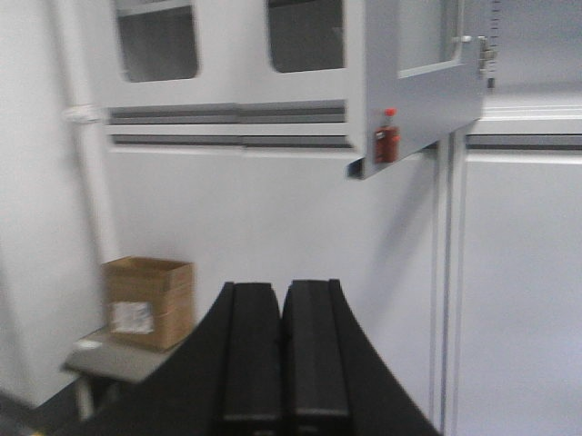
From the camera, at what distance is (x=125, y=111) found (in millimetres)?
1153

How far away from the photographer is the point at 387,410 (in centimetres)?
7.1

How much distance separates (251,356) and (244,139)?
94.2 centimetres

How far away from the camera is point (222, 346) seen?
8.7cm

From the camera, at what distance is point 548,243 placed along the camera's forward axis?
75.9cm

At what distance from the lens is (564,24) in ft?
3.439

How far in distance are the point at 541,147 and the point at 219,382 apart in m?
0.797

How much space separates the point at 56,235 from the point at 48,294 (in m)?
0.175

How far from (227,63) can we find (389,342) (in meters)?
0.692

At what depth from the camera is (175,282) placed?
111.0cm

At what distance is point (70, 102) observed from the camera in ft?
4.245

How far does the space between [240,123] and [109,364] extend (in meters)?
0.657

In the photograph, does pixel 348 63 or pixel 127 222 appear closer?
pixel 348 63

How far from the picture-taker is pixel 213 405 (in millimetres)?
71

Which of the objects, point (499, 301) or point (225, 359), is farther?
point (499, 301)

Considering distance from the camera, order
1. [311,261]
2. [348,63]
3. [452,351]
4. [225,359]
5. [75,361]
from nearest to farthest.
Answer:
[225,359], [348,63], [452,351], [311,261], [75,361]

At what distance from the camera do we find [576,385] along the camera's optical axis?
2.624 ft

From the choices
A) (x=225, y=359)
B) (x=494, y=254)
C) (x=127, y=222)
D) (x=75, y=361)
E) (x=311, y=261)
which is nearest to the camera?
(x=225, y=359)

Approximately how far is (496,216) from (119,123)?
0.914 m

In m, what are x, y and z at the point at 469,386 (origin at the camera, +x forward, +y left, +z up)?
(0.898, -0.374, -0.377)

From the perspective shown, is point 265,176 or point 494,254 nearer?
point 494,254

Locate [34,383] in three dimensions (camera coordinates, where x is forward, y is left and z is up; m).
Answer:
(1.307, 0.716, -0.541)

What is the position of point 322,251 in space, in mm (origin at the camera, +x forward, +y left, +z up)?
(978, -90, -118)
